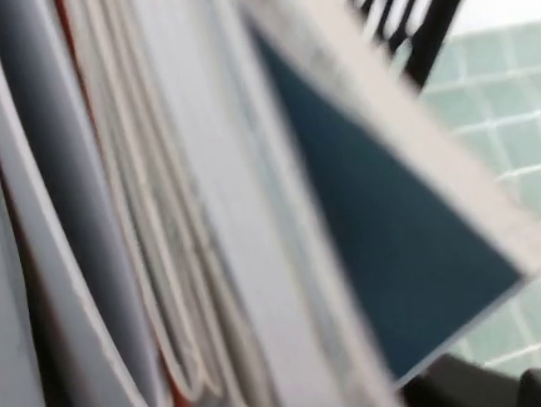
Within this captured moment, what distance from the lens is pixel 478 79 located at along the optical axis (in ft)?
2.12

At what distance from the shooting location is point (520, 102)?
0.65m

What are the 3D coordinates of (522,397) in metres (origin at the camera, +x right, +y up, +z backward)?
(0.037, -0.029, -0.112)

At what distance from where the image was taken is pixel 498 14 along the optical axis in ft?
2.17

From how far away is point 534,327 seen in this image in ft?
1.77

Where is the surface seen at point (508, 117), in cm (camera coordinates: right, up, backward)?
(19.8, 7.1, -63.5)

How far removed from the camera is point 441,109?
61.4 centimetres

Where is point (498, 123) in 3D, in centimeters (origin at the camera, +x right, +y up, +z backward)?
(18.7, 6.5, -62.8)

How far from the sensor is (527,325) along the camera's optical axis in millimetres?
540

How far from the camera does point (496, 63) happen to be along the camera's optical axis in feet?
2.17

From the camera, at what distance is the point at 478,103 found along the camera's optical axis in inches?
24.85

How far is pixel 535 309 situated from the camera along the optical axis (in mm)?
549
